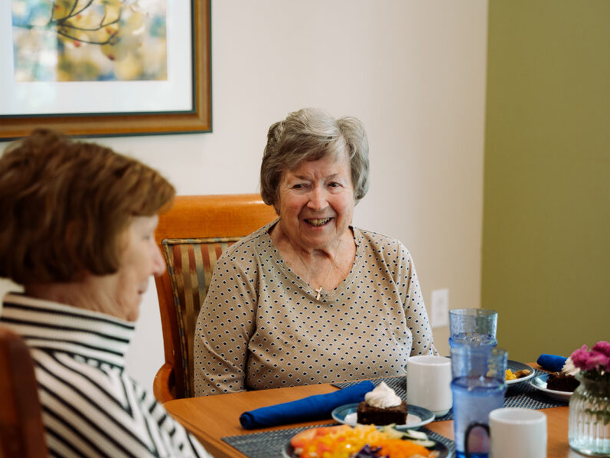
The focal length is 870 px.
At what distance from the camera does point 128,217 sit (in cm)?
110

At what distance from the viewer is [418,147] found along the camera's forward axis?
3.36 meters

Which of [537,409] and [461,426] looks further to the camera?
[537,409]

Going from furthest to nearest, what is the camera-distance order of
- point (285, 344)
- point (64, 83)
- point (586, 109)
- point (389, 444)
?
point (586, 109) > point (64, 83) > point (285, 344) > point (389, 444)

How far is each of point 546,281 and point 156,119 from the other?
1582mm

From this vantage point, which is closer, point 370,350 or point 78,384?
point 78,384

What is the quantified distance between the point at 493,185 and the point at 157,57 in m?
1.50

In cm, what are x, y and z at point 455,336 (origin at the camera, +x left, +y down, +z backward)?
(-29, 21, -170)

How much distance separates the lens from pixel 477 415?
52.5 inches

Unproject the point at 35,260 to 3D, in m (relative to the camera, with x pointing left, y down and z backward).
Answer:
(0.33, 0.04, -1.05)

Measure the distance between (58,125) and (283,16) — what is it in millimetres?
872

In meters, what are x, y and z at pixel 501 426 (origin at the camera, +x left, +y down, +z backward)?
(-0.28, 0.28, -1.25)

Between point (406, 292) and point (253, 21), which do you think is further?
point (253, 21)

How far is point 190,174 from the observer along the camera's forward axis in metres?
2.83

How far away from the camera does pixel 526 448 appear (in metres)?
1.24

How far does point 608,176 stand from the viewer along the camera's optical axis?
9.89 feet

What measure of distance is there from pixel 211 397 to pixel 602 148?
1.88 m

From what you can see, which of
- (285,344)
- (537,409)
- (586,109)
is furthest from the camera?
(586,109)

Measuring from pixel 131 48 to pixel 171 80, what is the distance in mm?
164

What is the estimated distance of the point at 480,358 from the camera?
4.38ft

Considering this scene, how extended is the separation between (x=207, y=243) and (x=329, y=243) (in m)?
0.34

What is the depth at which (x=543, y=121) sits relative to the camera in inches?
128

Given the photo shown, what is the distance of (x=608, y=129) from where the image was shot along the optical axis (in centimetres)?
300
